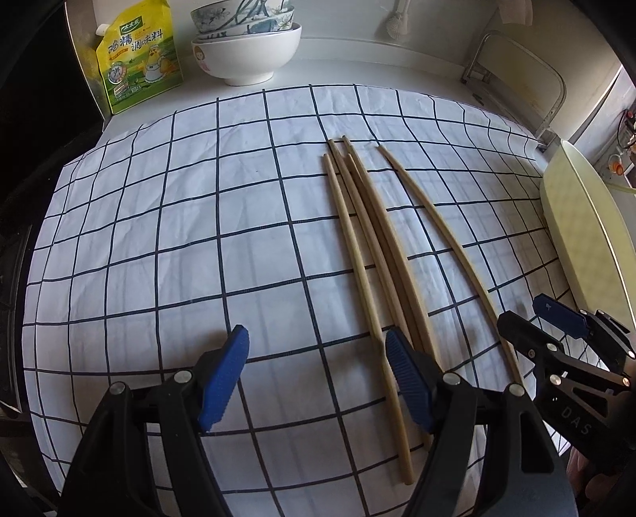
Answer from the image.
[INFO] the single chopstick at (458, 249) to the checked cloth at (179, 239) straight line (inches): 7.8
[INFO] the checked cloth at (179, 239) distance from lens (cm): 14.5
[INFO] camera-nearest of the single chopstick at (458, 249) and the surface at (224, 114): single chopstick at (458, 249)
